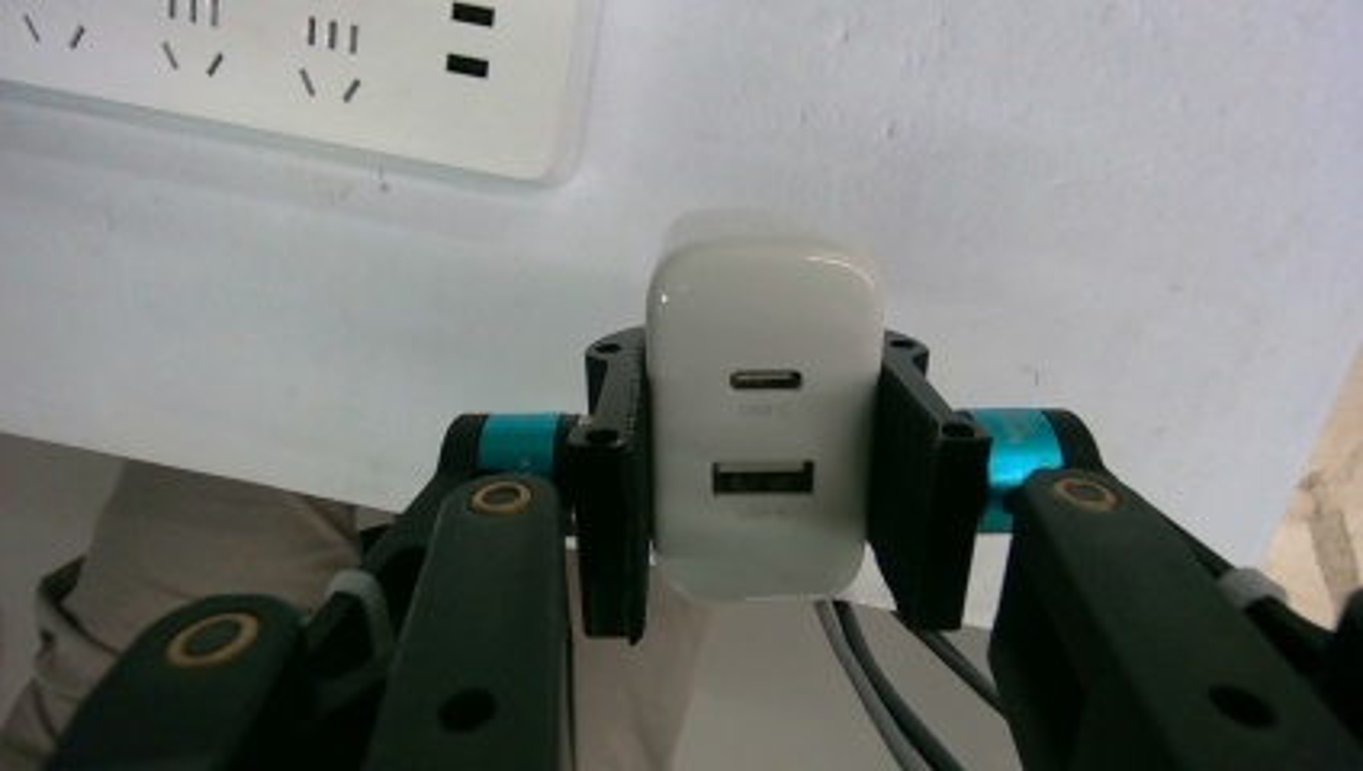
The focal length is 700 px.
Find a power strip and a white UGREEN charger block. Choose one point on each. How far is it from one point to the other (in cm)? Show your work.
Power strip: at (432, 81), depth ≈ 20.3 cm
White UGREEN charger block: at (763, 293), depth ≈ 9.3 cm
Offset across the image ≈ 11.3 cm
Depth offset = 20.3 − 9.3 = 11.0 cm
Straight-line distance = √(offset across the image² + depth offset²) = √(11.3² + 11.0²) = 15.8 cm
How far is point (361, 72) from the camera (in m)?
0.204
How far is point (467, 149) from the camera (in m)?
0.207
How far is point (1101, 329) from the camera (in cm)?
23.6
